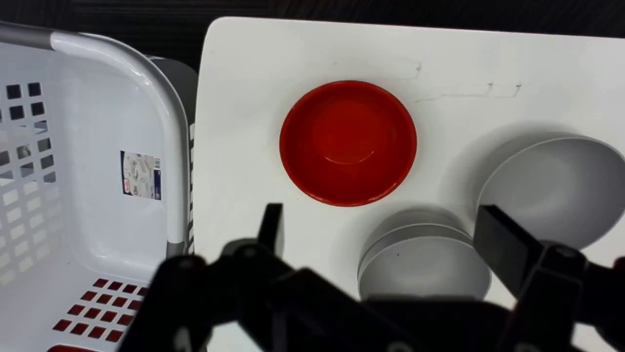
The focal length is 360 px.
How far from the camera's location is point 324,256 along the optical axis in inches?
22.52

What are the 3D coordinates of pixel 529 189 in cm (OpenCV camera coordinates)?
(29.4, 1.7, 49.0)

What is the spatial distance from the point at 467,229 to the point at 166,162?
44.8 centimetres

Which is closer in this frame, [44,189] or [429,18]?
[44,189]

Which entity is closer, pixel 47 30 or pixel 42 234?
pixel 47 30

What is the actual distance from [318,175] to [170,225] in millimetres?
252

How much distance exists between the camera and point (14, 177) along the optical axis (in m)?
0.749

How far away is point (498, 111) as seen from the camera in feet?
1.476

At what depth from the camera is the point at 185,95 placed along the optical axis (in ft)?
1.651

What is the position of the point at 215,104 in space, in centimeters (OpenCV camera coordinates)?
(-13.2, -9.6, 47.7)

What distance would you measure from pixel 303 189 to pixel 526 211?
12.44 inches

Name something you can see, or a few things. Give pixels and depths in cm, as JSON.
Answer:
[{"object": "stacked grey bowls", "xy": [425, 264], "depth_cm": 54.3}, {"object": "grey bowl", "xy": [556, 190], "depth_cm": 48.4}]

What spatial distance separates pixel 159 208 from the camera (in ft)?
2.945

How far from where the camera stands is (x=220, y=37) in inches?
17.27

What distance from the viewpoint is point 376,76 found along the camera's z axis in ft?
1.454

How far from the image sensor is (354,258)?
56.8 centimetres

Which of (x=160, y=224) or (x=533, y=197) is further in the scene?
(x=160, y=224)

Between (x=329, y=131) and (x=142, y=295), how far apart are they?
2.434 ft
